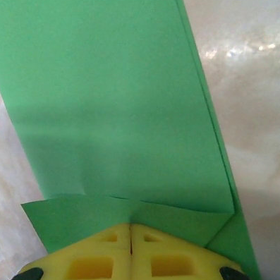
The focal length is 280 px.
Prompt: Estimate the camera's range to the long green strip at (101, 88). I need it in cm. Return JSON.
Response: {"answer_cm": 7.9}

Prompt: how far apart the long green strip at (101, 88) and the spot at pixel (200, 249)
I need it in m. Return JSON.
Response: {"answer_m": 0.051}

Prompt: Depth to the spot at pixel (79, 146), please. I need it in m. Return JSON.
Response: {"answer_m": 0.098}

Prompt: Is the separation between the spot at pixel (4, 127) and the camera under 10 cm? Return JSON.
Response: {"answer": false}

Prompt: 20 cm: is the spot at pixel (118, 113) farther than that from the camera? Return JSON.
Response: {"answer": false}

